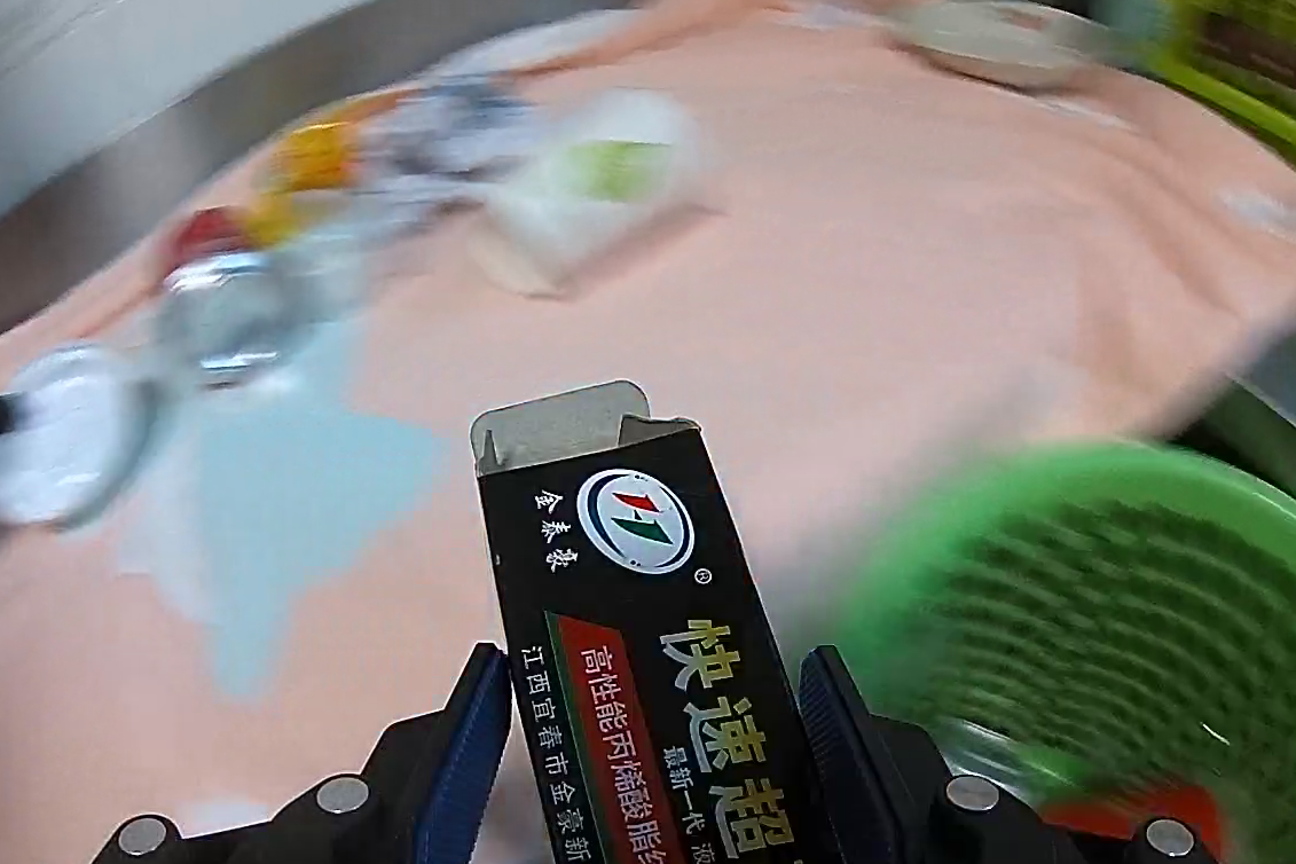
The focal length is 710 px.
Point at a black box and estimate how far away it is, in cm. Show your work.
Pixel: (670, 737)
Edges: (528, 748), (784, 671)
Size in pixels = √((784 − 528)² + (748 − 671)²) = 267 px
Actual size ≈ 4.2 cm
Distance = focal length × actual size ÷ size in pixels = 710 × 4.2 ÷ 267 = 11.2 cm
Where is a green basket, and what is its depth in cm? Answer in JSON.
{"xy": [1215, 508], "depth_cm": 21.5}
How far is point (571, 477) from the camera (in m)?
0.131
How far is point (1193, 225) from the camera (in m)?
0.244
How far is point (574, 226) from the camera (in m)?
0.252
